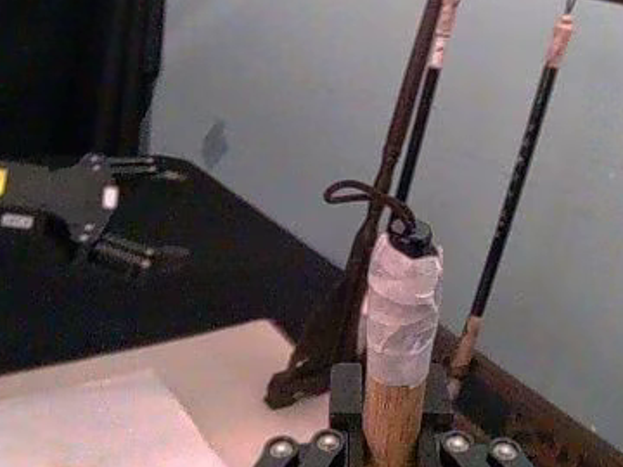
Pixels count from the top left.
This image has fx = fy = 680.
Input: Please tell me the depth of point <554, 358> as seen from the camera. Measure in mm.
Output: 568 millimetres or so.
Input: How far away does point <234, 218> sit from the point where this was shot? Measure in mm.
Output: About 845 millimetres from the camera.
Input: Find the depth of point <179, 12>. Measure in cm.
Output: Roughly 102.1 centimetres from the viewpoint.
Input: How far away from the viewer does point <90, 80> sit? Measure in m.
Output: It's 1.067 metres away.
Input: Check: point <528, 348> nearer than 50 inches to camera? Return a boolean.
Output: True
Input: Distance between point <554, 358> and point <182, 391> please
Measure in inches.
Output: Looks like 11.8 inches.
